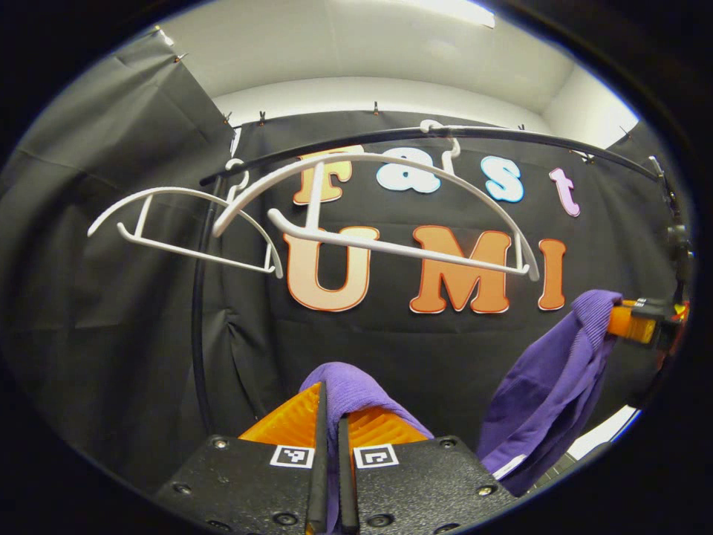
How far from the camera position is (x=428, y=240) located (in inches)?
28.72

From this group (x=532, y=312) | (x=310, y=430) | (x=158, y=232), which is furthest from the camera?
(x=532, y=312)

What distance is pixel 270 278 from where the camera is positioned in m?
0.807

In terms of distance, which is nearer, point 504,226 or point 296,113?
point 504,226

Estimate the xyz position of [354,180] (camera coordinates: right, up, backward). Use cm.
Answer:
(-0.2, 34.2, -77.0)

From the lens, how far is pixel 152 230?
46.8 centimetres

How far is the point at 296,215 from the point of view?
78.8cm

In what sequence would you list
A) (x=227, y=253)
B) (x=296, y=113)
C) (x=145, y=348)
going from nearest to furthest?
(x=145, y=348) < (x=227, y=253) < (x=296, y=113)

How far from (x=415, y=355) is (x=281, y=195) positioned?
78.1 centimetres

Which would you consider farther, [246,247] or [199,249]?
[246,247]

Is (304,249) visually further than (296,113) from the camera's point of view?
No

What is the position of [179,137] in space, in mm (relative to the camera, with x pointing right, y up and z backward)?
(-577, 507, -510)

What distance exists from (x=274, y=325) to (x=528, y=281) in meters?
0.936

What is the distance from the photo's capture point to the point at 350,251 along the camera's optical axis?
0.760 metres

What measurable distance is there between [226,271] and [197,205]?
0.299 m

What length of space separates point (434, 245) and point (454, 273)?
0.121 meters

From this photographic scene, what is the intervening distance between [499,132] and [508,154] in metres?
0.821

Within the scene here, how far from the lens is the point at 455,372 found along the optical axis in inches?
26.58

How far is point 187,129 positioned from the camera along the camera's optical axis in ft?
1.763

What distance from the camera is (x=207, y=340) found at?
0.644 metres

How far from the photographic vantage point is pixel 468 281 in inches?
28.00

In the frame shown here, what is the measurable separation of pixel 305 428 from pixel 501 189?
3.150 feet

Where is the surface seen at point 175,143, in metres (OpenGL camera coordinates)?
(-0.577, 0.470, -0.503)
